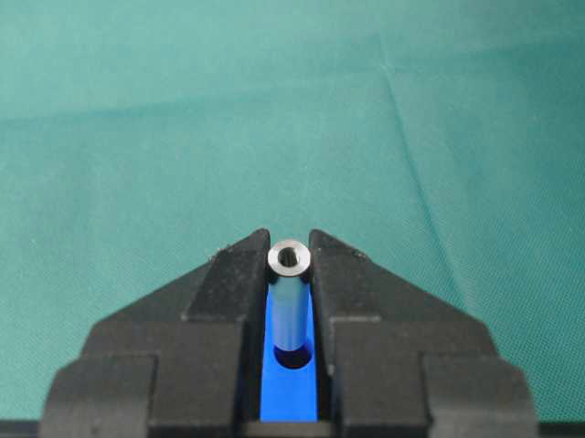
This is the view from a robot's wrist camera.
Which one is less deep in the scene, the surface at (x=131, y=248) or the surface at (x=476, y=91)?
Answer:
surface at (x=131, y=248)
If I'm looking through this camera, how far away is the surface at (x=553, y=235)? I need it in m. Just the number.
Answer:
0.279
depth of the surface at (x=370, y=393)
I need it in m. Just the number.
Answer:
0.081
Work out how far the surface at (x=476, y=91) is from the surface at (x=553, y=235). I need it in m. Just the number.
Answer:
0.094
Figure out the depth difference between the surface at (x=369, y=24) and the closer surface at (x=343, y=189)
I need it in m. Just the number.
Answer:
0.060
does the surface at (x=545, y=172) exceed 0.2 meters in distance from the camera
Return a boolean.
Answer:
True
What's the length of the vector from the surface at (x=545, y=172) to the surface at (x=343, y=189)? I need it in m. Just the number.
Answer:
0.102
